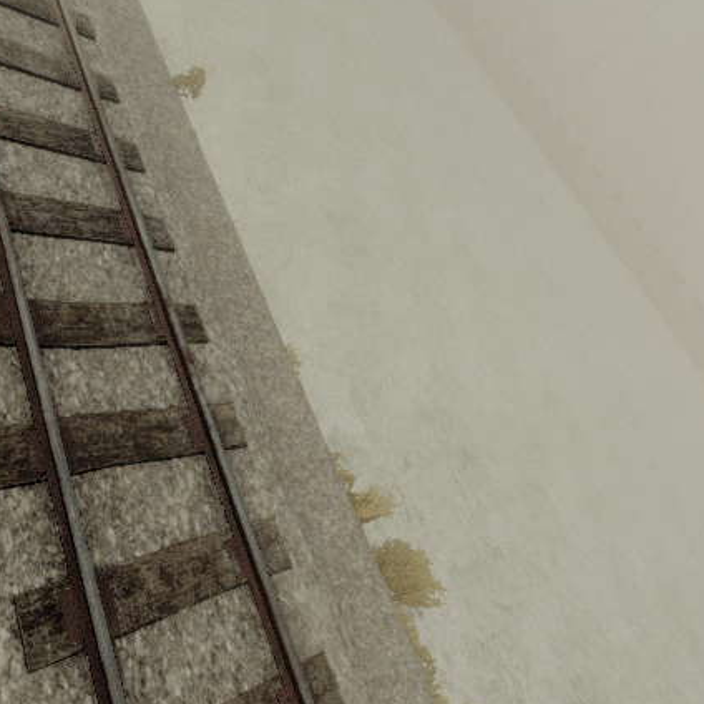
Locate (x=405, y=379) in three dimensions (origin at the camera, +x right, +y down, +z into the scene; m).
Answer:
(1.08, 0.59, 10.95)

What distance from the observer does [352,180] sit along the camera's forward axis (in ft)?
48.6

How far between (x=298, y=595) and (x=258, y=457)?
154cm

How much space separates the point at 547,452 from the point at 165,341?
32.9ft

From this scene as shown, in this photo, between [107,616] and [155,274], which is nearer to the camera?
[107,616]

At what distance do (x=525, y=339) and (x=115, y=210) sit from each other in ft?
40.9

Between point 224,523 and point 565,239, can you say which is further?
point 565,239

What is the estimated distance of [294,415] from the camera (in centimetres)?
693

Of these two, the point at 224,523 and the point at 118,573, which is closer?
the point at 118,573

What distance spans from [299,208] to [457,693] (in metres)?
9.78

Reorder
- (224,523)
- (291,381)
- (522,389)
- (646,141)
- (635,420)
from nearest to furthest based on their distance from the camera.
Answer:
(224,523)
(291,381)
(522,389)
(635,420)
(646,141)

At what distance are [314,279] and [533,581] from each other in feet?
23.4

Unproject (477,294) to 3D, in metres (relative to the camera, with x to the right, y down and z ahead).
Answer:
(3.60, -1.62, 15.71)

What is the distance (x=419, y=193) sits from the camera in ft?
56.9

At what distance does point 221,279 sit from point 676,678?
11.7 metres

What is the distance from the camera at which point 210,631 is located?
15.0 feet

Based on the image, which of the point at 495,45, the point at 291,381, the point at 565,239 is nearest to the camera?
the point at 291,381

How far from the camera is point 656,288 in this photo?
2870 cm

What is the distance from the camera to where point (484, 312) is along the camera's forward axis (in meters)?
15.3

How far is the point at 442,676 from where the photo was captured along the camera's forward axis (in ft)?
23.6

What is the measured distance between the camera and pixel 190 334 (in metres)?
6.27

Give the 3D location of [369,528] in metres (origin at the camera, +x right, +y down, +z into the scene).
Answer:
(0.25, 2.69, 7.95)
